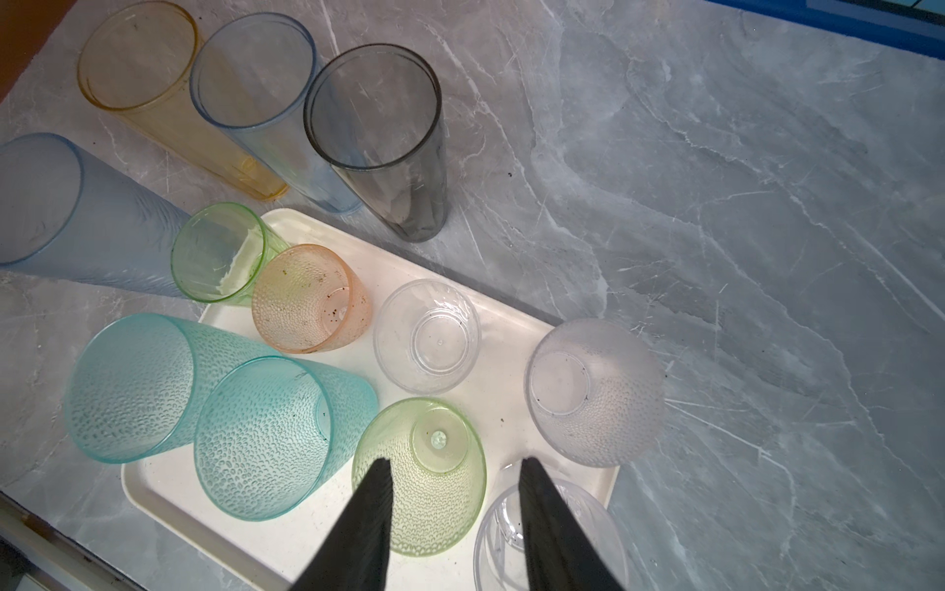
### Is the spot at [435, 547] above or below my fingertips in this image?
below

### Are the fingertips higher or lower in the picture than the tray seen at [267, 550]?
higher

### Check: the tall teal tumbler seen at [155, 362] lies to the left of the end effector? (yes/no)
yes

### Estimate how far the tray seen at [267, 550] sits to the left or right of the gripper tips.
left: 0.157 m

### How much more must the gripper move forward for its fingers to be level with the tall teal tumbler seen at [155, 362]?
0.096 m

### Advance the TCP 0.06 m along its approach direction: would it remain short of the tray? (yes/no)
yes

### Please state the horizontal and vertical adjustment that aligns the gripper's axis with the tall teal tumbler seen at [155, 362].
left: 0.178 m, down: 0.039 m

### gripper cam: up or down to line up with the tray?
down

